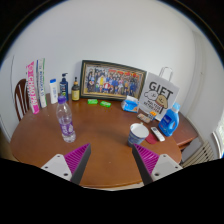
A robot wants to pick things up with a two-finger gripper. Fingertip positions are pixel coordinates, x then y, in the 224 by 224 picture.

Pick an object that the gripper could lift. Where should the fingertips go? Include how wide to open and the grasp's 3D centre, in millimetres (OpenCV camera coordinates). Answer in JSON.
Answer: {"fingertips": [[55, 106], [69, 103]], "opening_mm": 53, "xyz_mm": [-183, -24, 282]}

